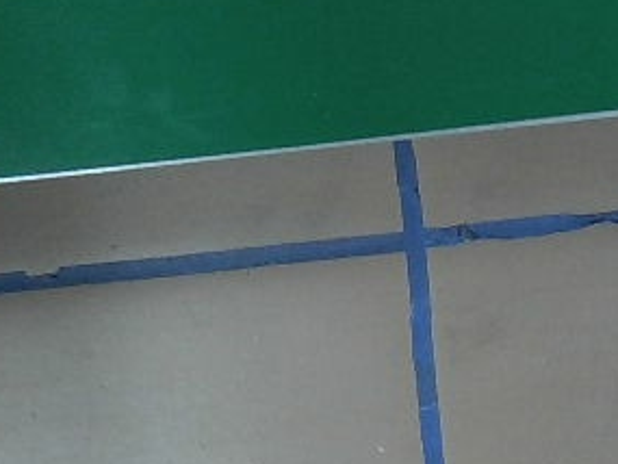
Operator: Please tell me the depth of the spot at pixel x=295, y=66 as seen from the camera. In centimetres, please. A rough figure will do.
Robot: 42
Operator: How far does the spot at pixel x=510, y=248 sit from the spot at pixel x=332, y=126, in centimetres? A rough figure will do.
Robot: 13
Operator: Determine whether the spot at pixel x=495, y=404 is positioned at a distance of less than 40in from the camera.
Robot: yes
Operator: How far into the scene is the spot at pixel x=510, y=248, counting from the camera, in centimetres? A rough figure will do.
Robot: 49
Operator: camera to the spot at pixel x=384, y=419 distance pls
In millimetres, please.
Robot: 503
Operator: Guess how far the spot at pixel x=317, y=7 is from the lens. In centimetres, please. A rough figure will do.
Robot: 42
